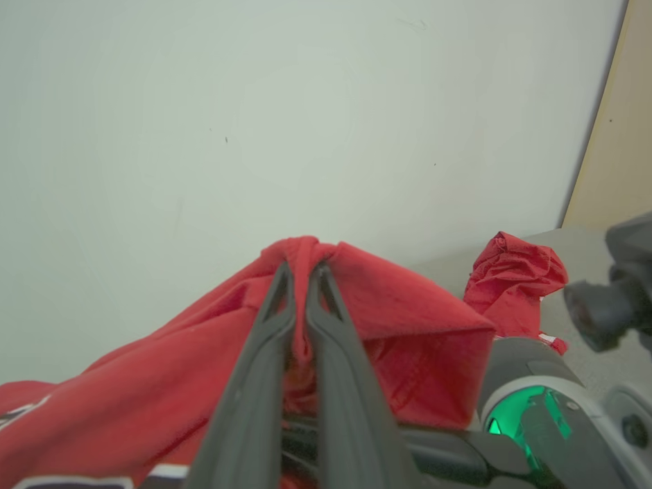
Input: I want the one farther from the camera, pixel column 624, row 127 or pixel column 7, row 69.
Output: pixel column 624, row 127
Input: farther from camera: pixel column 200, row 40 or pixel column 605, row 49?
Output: pixel column 605, row 49
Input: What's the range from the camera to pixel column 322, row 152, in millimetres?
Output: about 693 millimeters
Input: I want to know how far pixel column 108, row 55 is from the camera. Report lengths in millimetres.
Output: about 444 millimeters
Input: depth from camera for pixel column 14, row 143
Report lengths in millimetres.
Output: about 410 millimeters
